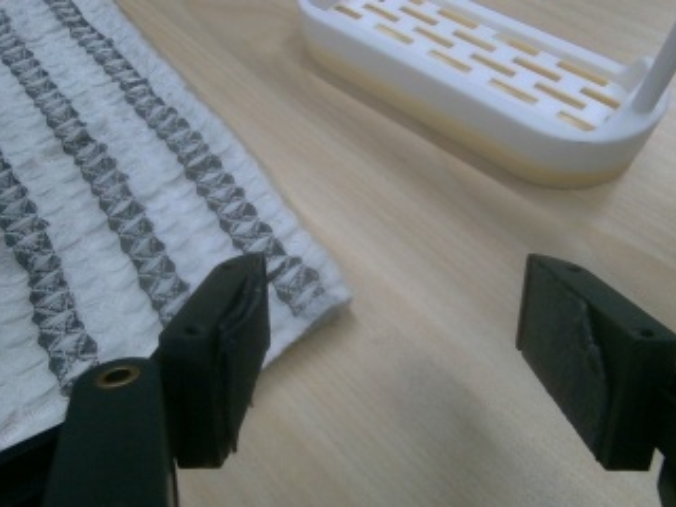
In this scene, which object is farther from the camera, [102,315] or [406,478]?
[102,315]

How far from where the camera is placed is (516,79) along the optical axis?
0.612 ft

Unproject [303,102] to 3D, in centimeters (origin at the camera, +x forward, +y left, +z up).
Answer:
(20.7, 1.5, 6.8)

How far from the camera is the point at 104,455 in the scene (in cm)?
5.2

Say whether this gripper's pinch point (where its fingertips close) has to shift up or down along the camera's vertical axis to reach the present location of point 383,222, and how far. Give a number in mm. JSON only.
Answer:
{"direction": "up", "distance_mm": 20}

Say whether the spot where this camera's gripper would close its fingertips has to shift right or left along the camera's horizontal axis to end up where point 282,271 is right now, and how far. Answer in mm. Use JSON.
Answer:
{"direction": "left", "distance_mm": 31}

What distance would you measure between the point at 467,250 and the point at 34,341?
14.9 cm

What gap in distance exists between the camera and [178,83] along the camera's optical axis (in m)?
0.218

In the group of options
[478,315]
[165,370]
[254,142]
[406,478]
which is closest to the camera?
[165,370]

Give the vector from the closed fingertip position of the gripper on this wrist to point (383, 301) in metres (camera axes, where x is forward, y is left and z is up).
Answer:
(0.042, -0.003, -0.007)

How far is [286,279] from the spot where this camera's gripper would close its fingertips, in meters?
0.049

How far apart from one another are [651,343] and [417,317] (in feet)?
0.285

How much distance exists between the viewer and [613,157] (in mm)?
157

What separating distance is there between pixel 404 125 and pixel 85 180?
13.4cm

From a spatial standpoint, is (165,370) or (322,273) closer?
(165,370)

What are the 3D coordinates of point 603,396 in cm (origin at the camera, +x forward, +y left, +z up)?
(7.2, -4.3, -2.3)

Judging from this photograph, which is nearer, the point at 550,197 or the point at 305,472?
the point at 305,472

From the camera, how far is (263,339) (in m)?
0.090

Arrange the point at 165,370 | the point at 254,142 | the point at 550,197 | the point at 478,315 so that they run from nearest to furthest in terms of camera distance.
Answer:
the point at 165,370 → the point at 478,315 → the point at 550,197 → the point at 254,142

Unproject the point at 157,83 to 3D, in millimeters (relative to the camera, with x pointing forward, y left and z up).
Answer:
(219, 86, 81)

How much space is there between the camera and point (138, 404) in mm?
59

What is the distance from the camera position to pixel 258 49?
230 mm

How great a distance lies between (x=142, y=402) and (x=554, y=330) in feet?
0.241

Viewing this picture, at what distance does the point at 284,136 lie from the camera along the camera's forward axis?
19.7cm

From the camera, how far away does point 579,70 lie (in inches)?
7.38

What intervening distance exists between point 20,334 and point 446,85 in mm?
173

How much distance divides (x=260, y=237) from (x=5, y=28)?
8.39 inches
